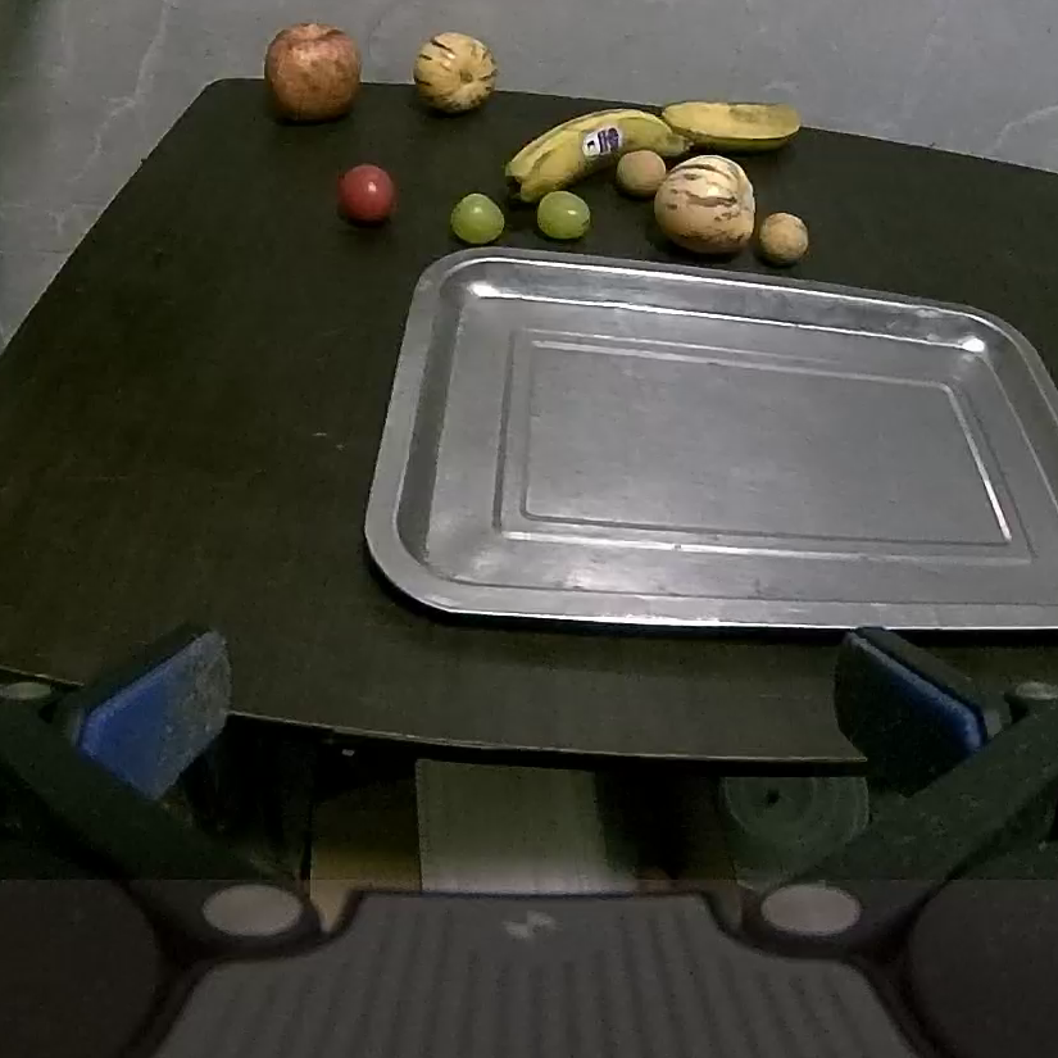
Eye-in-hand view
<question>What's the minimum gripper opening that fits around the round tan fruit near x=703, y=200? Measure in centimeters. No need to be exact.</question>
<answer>5</answer>
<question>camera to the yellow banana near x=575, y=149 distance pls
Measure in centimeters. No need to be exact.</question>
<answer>51</answer>
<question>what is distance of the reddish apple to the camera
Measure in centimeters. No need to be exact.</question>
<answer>48</answer>
